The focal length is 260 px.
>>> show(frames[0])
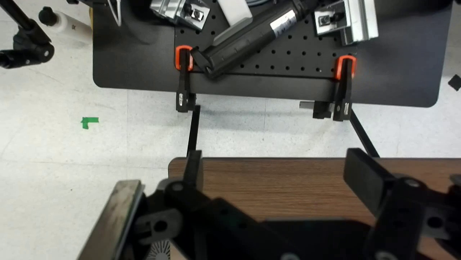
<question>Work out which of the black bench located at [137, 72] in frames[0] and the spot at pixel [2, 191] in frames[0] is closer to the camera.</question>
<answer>The black bench located at [137, 72] in frames[0] is closer.</answer>
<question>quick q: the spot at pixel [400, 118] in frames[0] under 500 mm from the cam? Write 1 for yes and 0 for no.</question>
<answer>0</answer>
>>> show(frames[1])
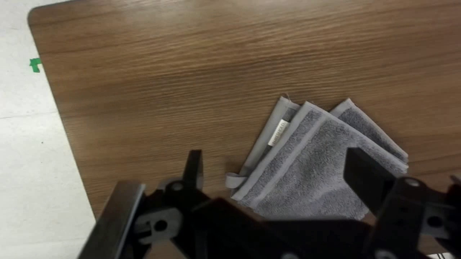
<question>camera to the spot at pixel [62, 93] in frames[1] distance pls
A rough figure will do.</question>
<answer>Roughly 356 mm.</answer>
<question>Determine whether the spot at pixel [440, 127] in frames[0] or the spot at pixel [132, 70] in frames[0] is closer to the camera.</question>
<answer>The spot at pixel [132, 70] in frames[0], by the look of it.</answer>
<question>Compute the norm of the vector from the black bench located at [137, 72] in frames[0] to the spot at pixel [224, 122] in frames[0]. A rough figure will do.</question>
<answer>Roughly 730 mm in a straight line.</answer>
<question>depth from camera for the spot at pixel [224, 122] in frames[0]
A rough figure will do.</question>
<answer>I'd estimate 1189 mm.</answer>
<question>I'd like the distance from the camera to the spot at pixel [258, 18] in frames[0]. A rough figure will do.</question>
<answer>Roughly 420 mm.</answer>
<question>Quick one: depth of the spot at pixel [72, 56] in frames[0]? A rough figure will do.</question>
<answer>Maybe 1146 mm.</answer>
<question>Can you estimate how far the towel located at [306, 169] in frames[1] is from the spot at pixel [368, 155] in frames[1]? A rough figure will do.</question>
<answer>I'd say 234 mm.</answer>
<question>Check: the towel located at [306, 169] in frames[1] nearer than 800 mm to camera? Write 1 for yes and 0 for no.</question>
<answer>1</answer>
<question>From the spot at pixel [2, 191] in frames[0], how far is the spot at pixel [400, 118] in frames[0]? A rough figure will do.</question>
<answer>Best guess: 1858 mm.</answer>
